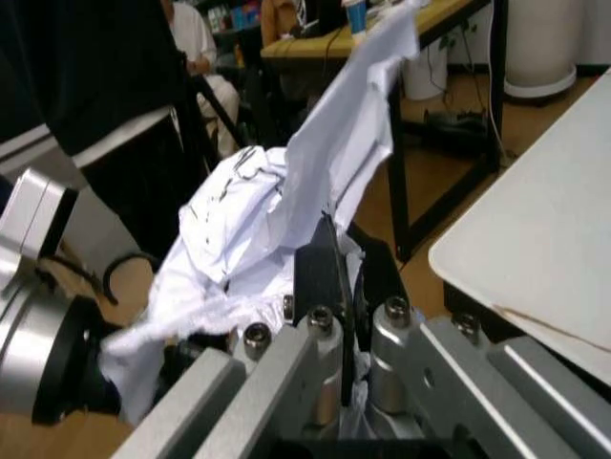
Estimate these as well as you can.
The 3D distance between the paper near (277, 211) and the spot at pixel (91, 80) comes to 73 cm.
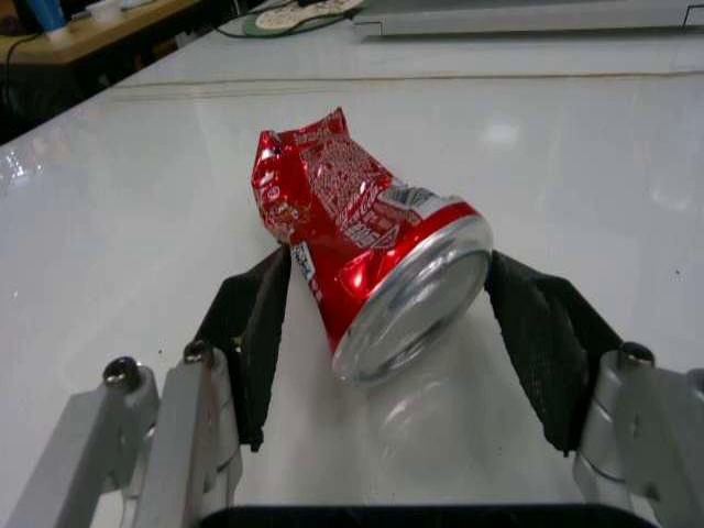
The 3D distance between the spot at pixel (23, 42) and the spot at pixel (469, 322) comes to 155 cm.
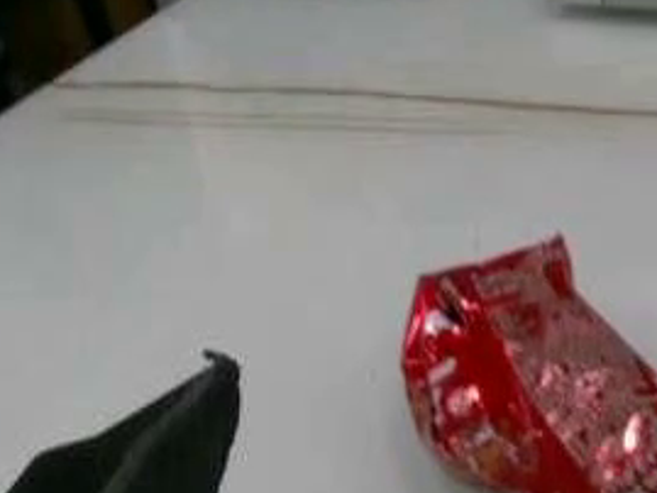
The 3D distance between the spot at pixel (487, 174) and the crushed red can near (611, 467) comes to 19 cm.
